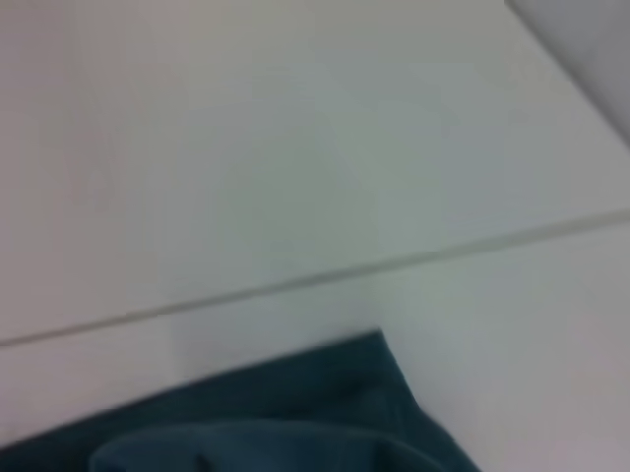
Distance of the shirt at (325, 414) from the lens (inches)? 14 in
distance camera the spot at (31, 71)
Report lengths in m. 0.45 m
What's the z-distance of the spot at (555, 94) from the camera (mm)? 739 mm
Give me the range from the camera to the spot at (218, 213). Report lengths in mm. 435 mm
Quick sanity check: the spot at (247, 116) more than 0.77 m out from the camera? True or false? False
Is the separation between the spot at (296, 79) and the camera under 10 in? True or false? False
